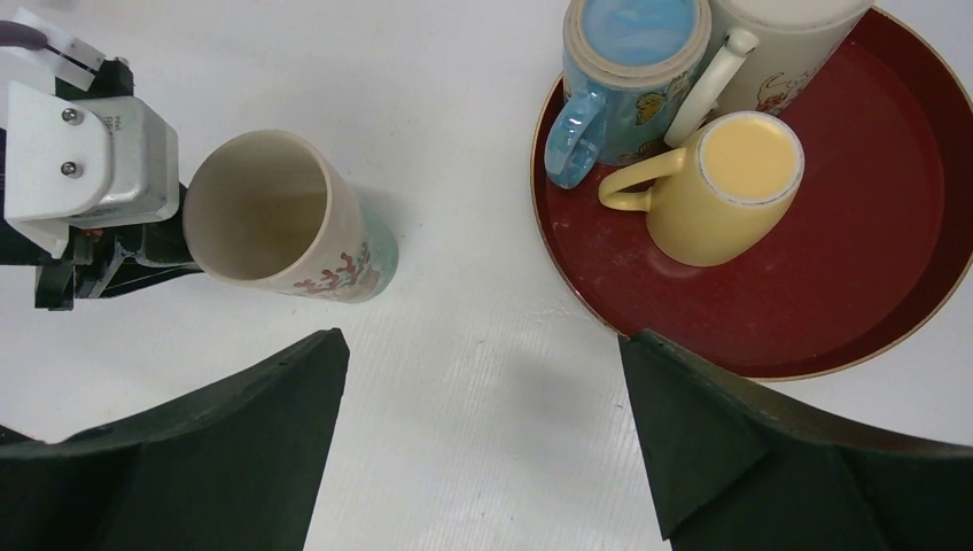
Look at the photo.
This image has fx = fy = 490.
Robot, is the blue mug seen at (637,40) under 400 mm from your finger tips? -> yep
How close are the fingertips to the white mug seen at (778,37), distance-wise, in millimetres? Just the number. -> 261
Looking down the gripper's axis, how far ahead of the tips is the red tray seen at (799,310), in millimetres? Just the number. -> 118
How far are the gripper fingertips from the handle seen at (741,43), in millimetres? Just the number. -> 252
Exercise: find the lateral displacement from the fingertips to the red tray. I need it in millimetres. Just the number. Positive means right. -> 227
